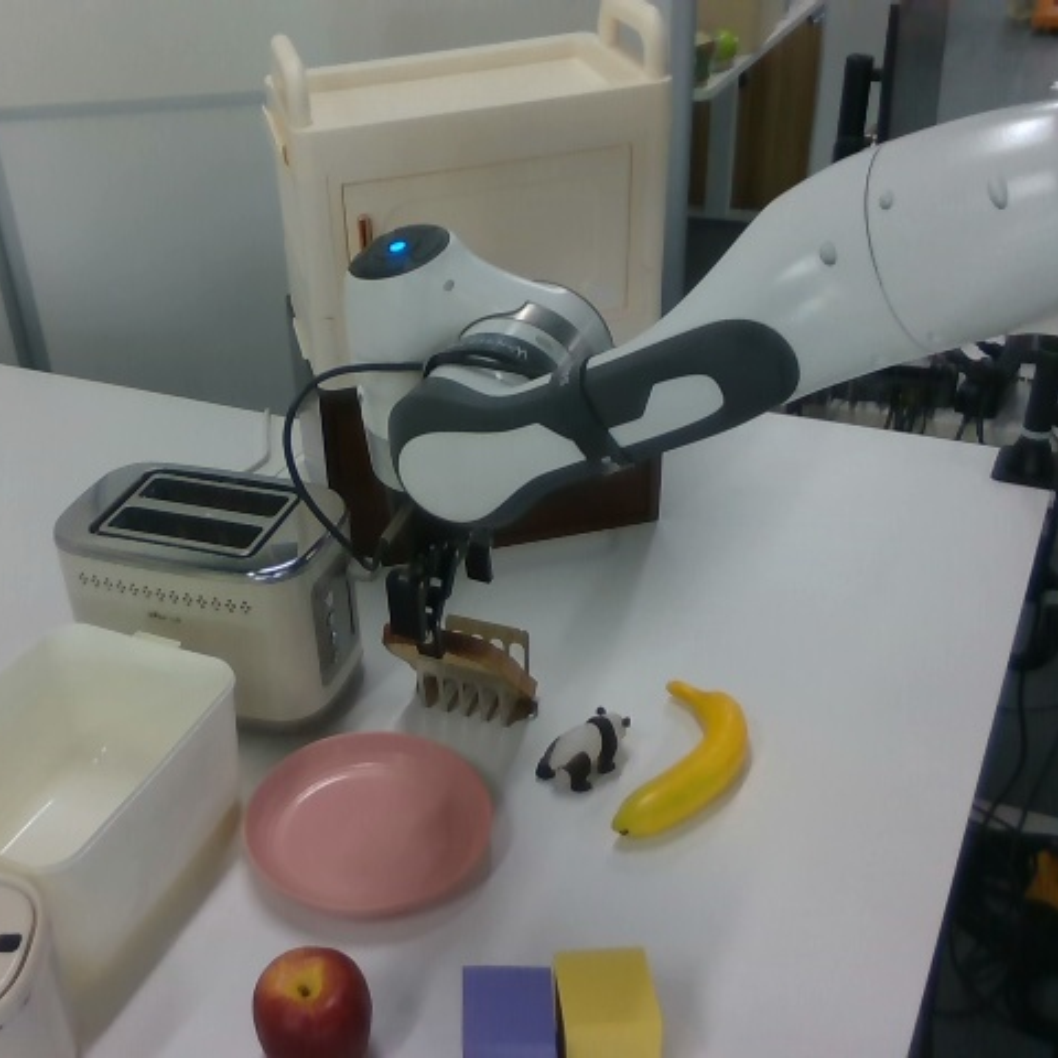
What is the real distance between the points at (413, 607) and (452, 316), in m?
0.24
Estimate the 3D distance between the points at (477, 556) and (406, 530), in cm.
12.6
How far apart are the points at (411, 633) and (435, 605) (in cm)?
3.0
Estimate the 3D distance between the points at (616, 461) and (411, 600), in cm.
28.1
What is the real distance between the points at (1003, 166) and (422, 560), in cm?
50.4
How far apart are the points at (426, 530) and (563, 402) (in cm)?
26.4
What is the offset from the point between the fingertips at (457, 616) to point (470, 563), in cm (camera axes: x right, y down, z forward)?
1.2, -4.3, 1.7
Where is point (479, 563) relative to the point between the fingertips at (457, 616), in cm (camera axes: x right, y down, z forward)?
1.9, -4.3, 1.2
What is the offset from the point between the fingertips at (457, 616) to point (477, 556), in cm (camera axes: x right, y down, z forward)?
1.7, -4.8, 0.7
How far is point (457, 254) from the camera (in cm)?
85.5
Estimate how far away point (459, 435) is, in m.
0.78
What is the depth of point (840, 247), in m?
0.66
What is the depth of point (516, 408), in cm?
75.8
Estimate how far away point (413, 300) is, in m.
0.85
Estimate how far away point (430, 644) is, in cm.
104.9
